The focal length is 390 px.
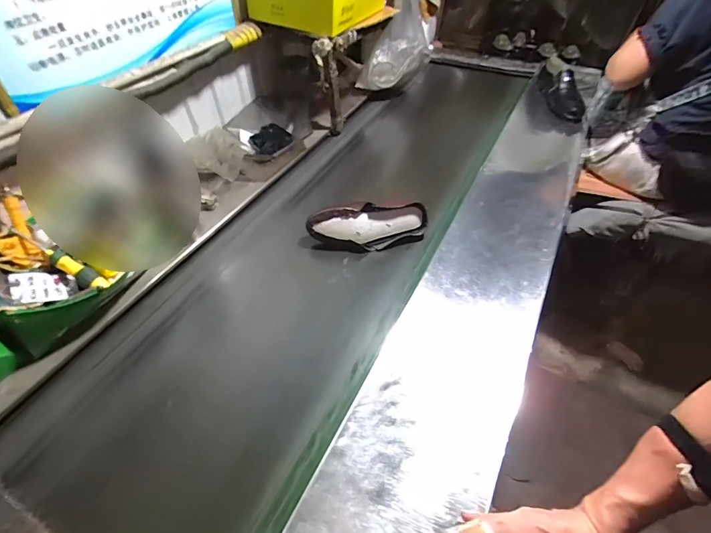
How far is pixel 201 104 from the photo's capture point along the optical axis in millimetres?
981

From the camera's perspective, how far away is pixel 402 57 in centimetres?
110.1

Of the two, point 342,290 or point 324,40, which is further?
point 324,40

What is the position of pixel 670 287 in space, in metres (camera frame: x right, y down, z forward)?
(1.029, 0.069, 1.264)

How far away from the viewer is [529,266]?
2.600ft

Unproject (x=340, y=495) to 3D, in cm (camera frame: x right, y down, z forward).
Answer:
(-2.1, 30.4, 51.2)

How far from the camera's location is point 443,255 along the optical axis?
80.9 cm

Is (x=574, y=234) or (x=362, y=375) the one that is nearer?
(x=362, y=375)

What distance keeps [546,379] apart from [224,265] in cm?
116.4

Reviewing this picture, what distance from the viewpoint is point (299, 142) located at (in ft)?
3.45

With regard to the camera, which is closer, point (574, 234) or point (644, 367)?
point (574, 234)

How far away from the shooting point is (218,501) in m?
0.59

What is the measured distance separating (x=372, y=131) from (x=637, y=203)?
0.74m

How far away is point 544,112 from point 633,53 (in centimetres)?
23.8

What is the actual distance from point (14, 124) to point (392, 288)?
2.378 feet

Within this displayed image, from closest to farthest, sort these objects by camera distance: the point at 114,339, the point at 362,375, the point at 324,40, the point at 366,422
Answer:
the point at 366,422
the point at 362,375
the point at 114,339
the point at 324,40

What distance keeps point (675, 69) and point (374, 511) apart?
1.02m

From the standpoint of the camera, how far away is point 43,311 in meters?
0.62

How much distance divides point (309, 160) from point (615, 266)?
96.9 centimetres

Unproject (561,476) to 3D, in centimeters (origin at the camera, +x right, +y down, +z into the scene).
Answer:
(63.5, 64.8, 119.3)

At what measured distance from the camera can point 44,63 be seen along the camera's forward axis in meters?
0.66

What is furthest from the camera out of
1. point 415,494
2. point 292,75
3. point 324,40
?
point 292,75

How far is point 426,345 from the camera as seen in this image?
0.68m
